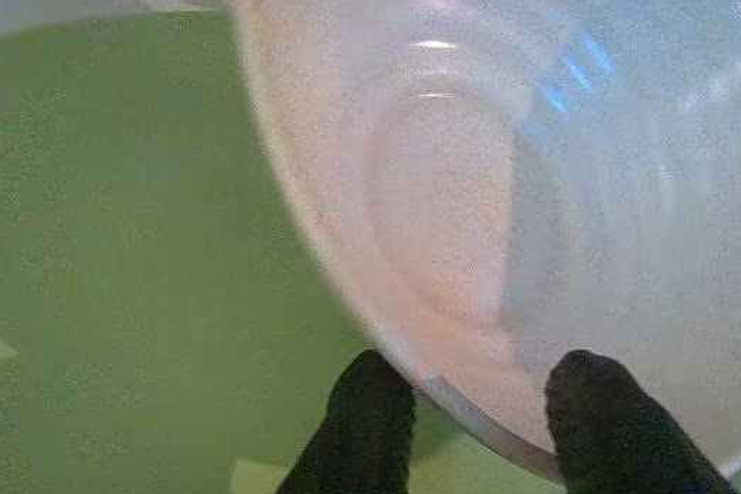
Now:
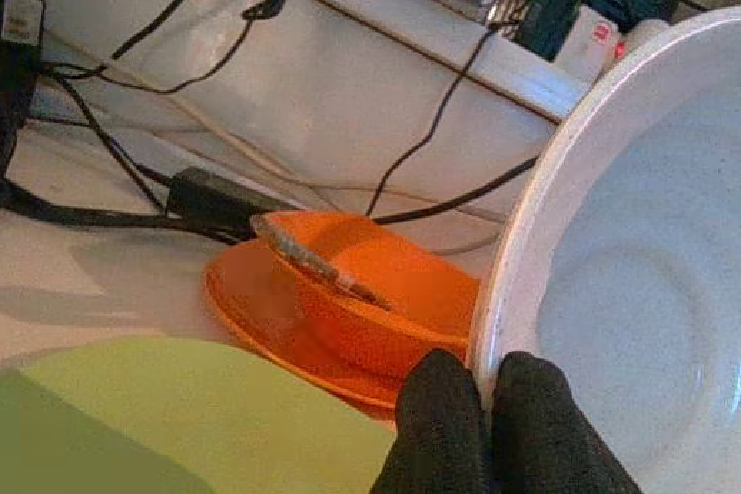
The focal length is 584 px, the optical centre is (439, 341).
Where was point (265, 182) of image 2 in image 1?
out of view
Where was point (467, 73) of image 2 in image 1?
out of view
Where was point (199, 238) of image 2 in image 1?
out of view
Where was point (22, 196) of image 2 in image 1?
out of view
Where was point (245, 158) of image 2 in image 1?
out of view
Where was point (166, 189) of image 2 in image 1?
out of view
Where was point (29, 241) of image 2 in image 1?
out of view
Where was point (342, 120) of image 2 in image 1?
out of view
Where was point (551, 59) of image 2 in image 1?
out of view
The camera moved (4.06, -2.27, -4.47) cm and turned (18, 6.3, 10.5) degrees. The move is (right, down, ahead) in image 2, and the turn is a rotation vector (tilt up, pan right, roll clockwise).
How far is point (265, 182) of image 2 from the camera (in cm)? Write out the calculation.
In image 1: out of view, so can't triangulate
Estimated depth ≈ 50.4 cm
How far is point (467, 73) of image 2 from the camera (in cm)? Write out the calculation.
In image 1: out of view, so can't triangulate
Estimated depth ≈ 48.2 cm
